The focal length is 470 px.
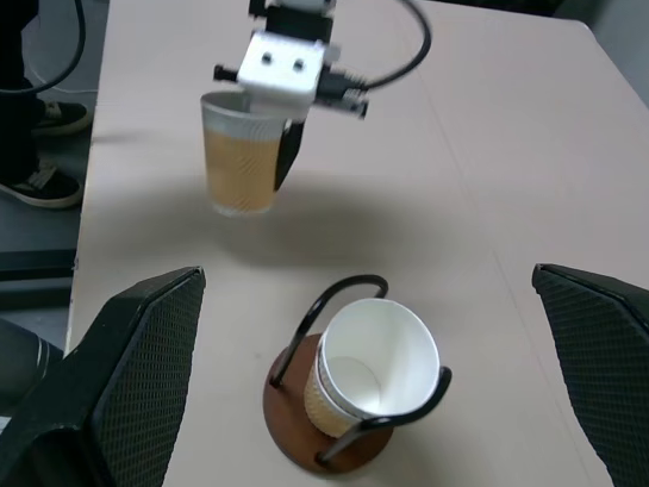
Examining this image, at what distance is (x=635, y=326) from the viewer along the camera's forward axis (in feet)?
0.237

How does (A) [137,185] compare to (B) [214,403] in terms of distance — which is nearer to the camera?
(B) [214,403]

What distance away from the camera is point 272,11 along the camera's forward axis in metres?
0.294

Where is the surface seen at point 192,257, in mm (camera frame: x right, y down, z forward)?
(-114, 12, 403)

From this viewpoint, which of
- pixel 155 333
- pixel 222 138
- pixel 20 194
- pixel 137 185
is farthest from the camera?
pixel 20 194

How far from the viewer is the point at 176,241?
40.8 cm

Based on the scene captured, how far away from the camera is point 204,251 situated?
408mm

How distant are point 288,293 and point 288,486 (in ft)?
0.484

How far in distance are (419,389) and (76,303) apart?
0.265 metres

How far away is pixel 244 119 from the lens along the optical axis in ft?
0.934

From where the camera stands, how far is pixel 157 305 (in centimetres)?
7.7

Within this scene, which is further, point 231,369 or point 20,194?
point 20,194

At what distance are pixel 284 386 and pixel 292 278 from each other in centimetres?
9.6

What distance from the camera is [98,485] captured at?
0.061 m

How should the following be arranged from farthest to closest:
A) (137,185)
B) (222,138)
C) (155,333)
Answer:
1. (137,185)
2. (222,138)
3. (155,333)

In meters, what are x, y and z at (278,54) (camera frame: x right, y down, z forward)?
(-0.027, -0.110, 0.268)

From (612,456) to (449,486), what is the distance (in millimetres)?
313

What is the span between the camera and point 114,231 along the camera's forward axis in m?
0.401

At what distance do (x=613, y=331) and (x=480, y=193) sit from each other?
0.474m

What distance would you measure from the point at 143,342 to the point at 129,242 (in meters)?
0.356

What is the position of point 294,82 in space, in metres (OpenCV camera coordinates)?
(-0.017, -0.090, 0.261)

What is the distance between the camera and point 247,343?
1.232 ft

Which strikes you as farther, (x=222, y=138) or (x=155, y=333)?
(x=222, y=138)
